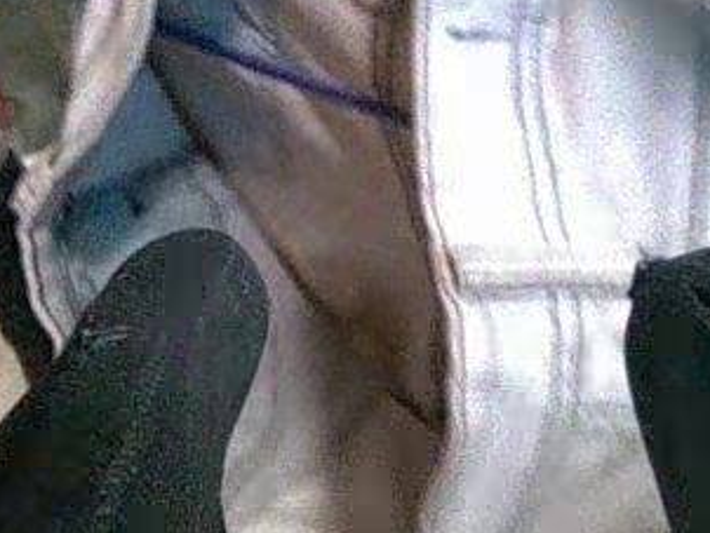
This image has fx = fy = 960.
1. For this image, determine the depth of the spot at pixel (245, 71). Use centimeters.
About 38.2 centimeters.
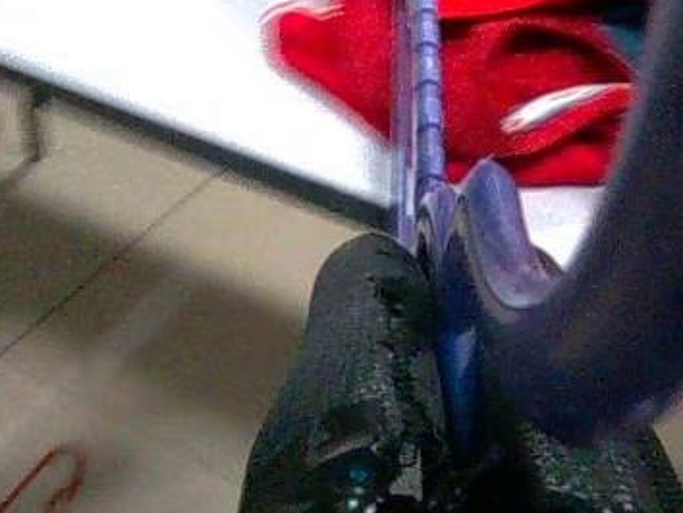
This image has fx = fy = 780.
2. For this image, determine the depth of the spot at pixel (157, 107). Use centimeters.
About 29.5 centimeters.
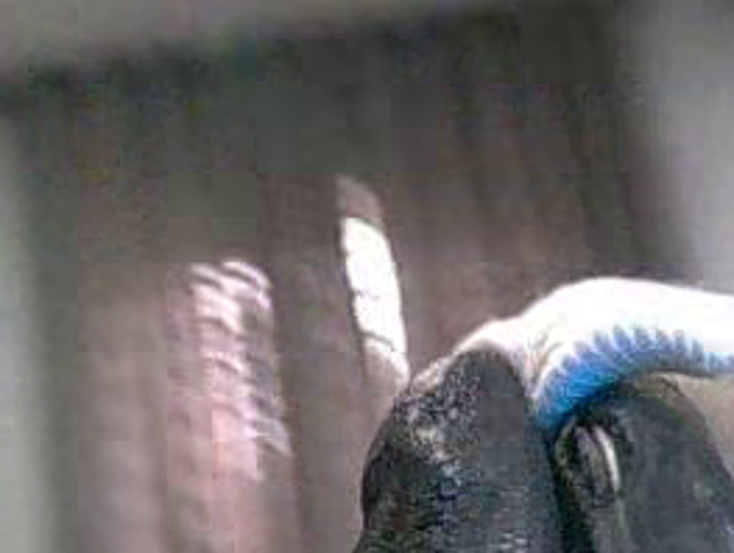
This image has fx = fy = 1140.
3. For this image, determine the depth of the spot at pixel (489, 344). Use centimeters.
About 8.7 centimeters.
